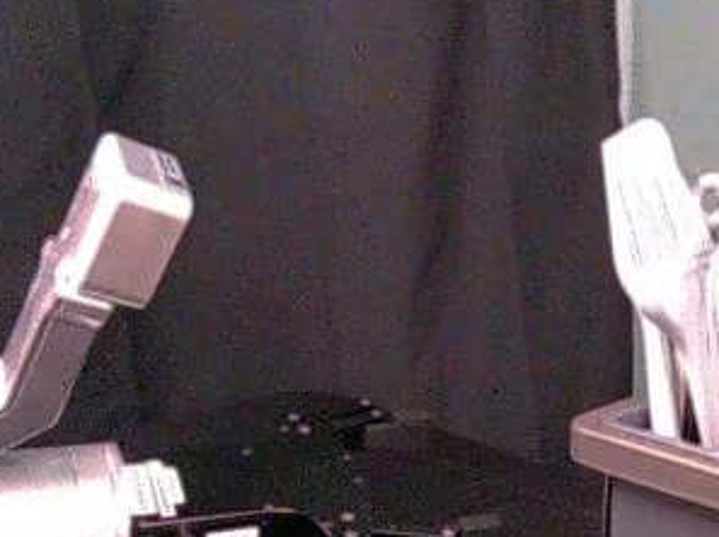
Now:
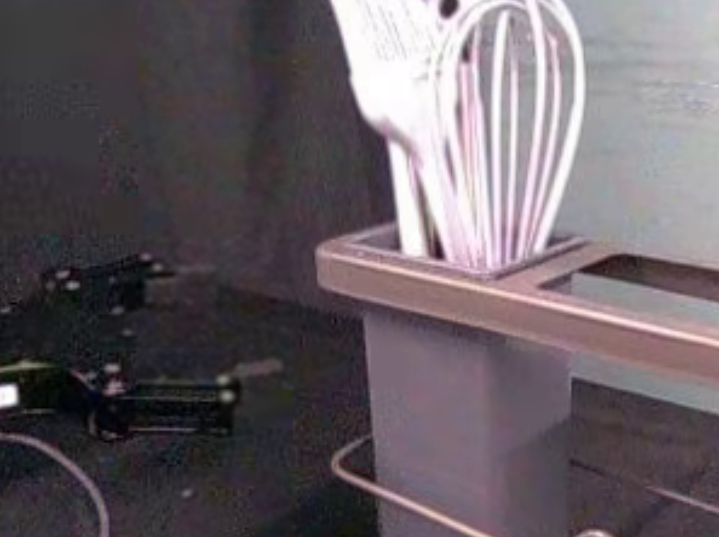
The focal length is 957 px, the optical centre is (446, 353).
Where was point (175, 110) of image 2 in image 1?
[352, 242]
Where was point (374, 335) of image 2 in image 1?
[625, 511]
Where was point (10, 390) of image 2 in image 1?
[253, 532]
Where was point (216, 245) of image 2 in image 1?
[377, 371]
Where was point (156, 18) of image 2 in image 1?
[343, 158]
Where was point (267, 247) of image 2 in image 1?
[425, 375]
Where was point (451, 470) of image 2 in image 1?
out of view
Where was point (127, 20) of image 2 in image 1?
[317, 160]
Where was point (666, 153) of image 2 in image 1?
out of view
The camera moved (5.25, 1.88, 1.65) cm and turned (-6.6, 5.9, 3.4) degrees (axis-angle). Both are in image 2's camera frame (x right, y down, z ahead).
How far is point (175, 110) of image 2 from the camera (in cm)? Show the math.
Same point in image 1: (352, 242)
Lens distortion: small
Without the rotation = (352, 242) rotated by (6.6, -5.9, -3.4) degrees = (238, 135)
Shift in x = 238 − 175 = 63 px
Pixels from centre = 238 − 446 = -208 px
Depth = (focal length × move right − pixels from centre × move ahead) / shift = (957 × 5.25 − (-208) × 1.65) / 63 = (5024.25 − (-343.2)) / 63 = 5367.45 / 63 = 85.2 cm
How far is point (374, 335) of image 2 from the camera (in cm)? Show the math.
Same point in image 1: (625, 511)
Lens distortion: small
Without the rotation = (625, 511) rotated by (6.6, -5.9, -3.4) degrees = (529, 390)
Shift in x = 529 − 374 = 155 px
Pixels from centre = 529 − 446 = 83 px
Depth = (focal length × move right − pixels from centre × move ahead) / shift = (957 × 5.25 − 83 × 1.65) / 155 = (5024.25 − 136.95) / 155 = 4887.3 / 155 = 31.5 cm
